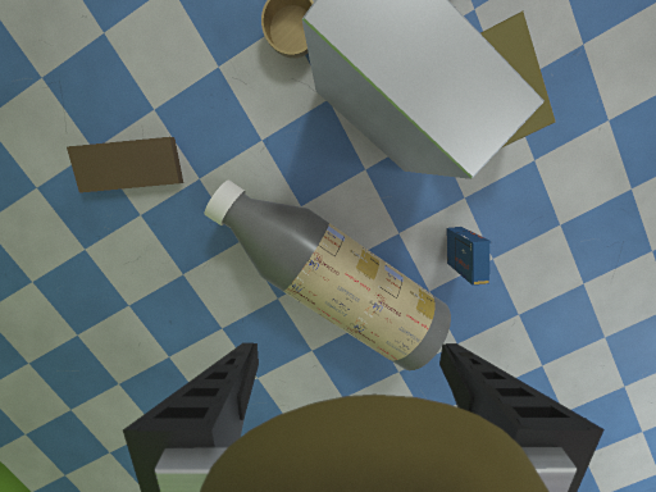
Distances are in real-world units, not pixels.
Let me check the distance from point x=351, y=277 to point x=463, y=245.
86 millimetres.
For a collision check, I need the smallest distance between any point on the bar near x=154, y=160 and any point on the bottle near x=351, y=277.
36 millimetres.
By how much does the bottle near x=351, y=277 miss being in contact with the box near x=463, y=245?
24 millimetres.
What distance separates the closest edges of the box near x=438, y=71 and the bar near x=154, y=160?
113 millimetres.
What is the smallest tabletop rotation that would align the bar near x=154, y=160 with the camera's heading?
84 deg.
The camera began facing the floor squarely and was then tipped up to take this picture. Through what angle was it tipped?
15 deg.
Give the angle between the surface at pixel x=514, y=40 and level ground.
0 deg.
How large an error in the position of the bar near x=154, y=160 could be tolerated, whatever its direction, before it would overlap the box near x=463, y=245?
214 millimetres.
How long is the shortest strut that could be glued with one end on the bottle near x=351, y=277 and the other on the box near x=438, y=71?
63 millimetres.
